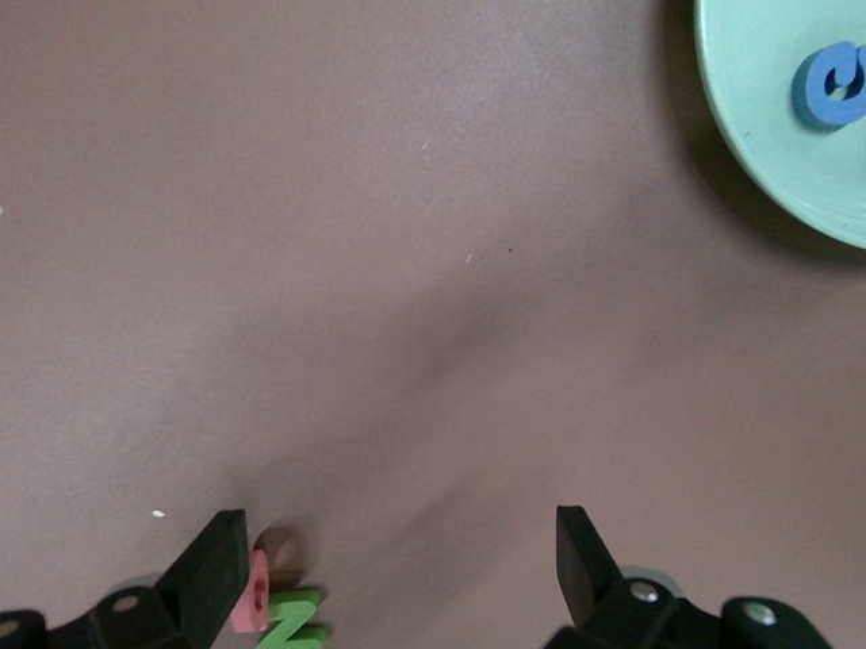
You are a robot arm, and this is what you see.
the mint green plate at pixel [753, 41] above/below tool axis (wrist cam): 6.7 inches up
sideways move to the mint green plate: 5.5 inches to the right
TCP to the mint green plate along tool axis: 2.6 inches
